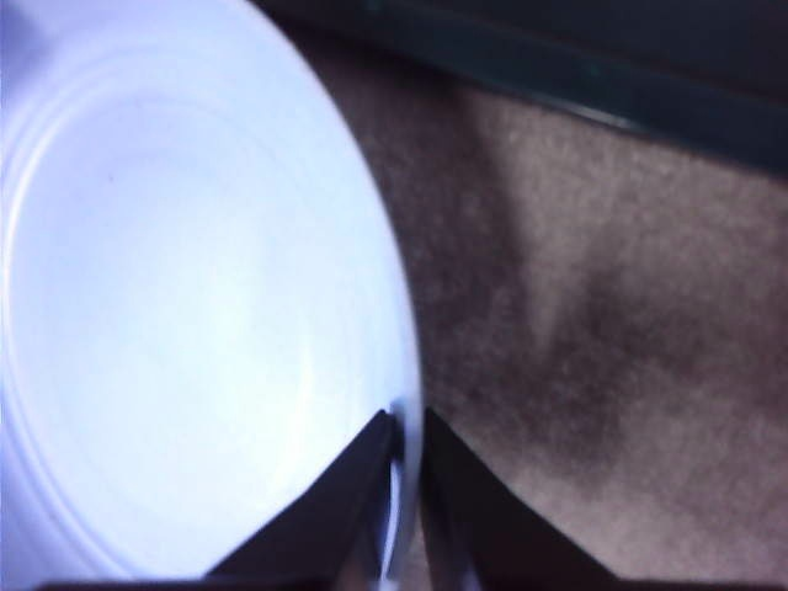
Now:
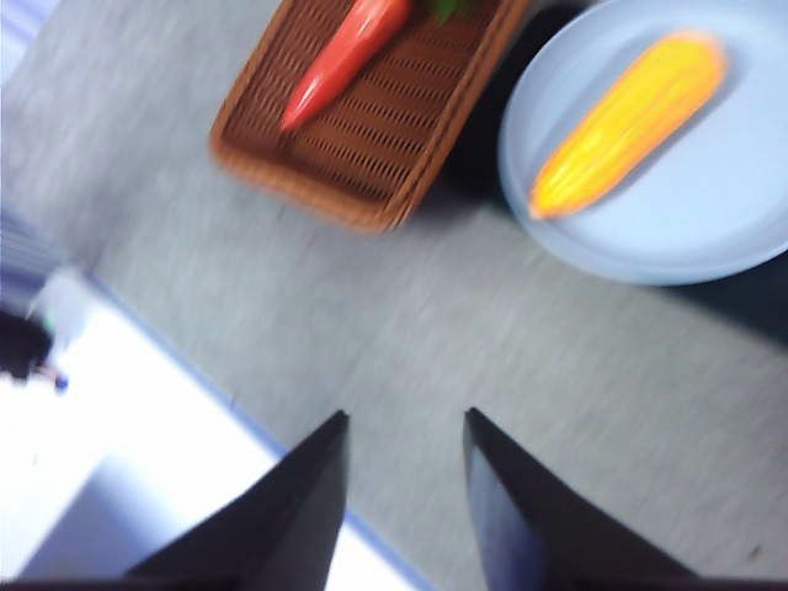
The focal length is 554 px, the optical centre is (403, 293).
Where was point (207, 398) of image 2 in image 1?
out of view
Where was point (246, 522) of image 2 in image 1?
on the gripper
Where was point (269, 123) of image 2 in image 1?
out of view
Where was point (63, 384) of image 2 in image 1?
out of view
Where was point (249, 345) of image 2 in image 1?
out of view
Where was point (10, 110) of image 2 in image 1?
out of view
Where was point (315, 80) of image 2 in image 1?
out of view
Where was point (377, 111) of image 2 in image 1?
out of view
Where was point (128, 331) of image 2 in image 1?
out of view
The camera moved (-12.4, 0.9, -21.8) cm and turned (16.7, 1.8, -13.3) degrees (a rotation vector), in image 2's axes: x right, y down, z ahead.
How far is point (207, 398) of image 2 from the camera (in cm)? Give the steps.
Match in image 1: out of view, so can't triangulate
Depth ≈ 43.8 cm
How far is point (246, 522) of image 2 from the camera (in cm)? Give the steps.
Match in image 1: it moves with the camera, so can't triangulate
Depth ≈ 7.6 cm
